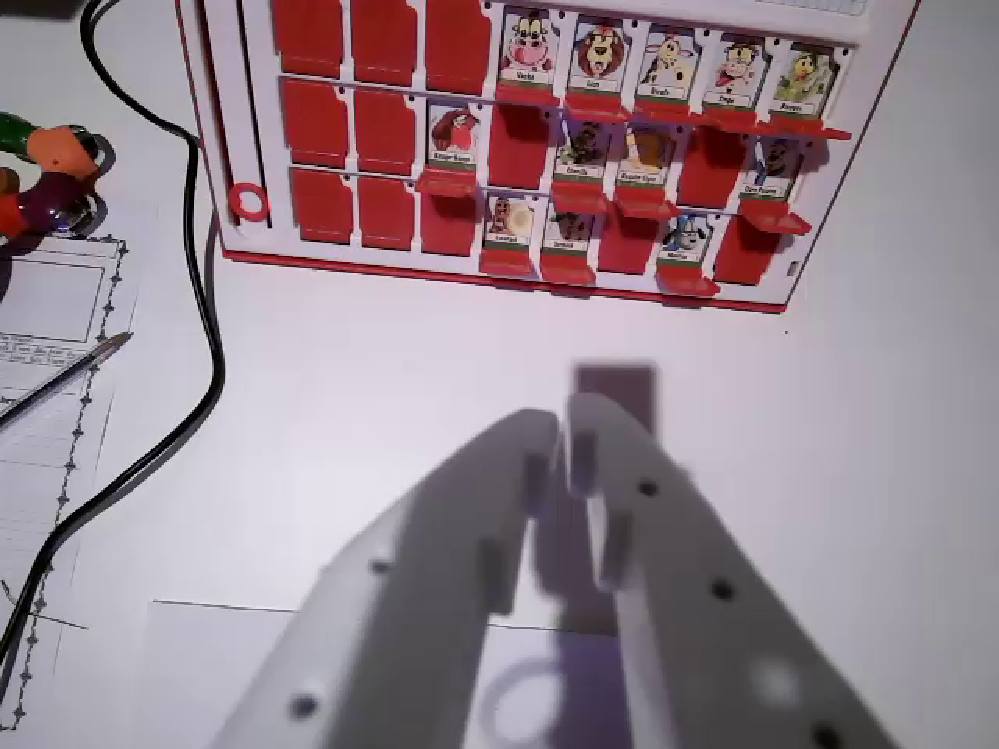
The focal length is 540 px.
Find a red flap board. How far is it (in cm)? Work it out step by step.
Pixel: (317, 50)
Endpoints: (275, 39), (342, 39)
Span in the image = 342 - 275 = 67 px
Physical span ~ 3.0 cm
Depth = focal length * physical span / span in the image = 540 * 3.0 / 67 = 24.2 cm
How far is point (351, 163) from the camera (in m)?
0.271
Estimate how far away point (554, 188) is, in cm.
27.3
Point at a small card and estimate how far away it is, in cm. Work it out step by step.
Pixel: (453, 125)
Endpoints: (428, 134), (478, 136)
Span in the image = sqrt((478 - 428)**2 + (136 - 134)**2) = 50 px
Physical span ~ 2.5 cm
Depth = focal length * physical span / span in the image = 540 * 2.5 / 50 = 27.0 cm
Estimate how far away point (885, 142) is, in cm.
35.2
